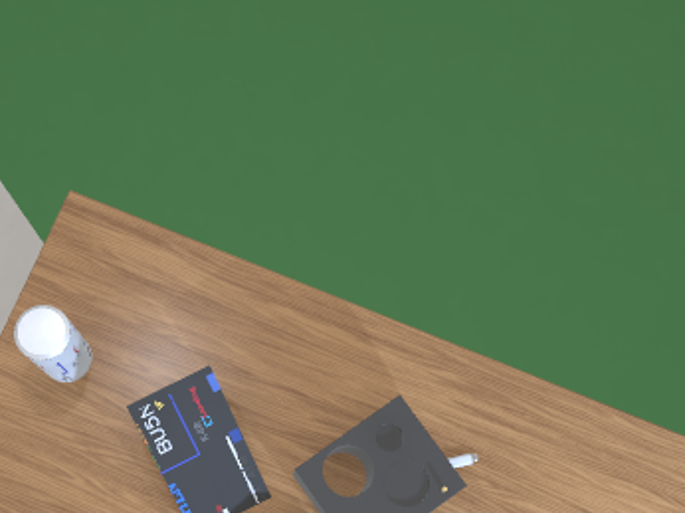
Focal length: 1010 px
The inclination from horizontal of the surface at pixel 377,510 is 0 degrees.
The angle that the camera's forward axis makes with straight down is 17 degrees.
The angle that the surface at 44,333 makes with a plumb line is 90 degrees.
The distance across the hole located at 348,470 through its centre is 5.0 centimeters.
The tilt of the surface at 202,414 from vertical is 52 degrees.
